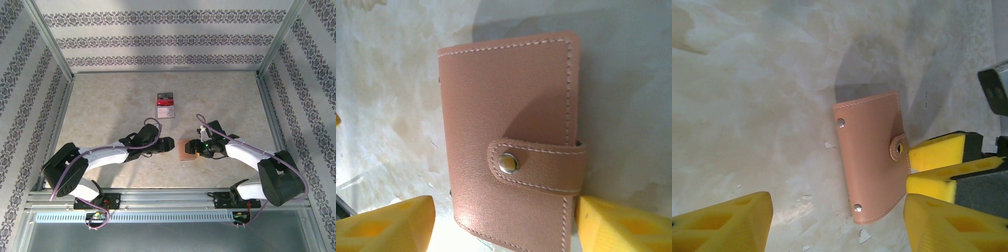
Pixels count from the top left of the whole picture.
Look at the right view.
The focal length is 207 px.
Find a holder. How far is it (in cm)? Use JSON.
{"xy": [874, 157], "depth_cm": 17.5}
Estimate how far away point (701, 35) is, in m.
0.12
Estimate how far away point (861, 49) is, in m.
0.20
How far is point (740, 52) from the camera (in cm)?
13.1
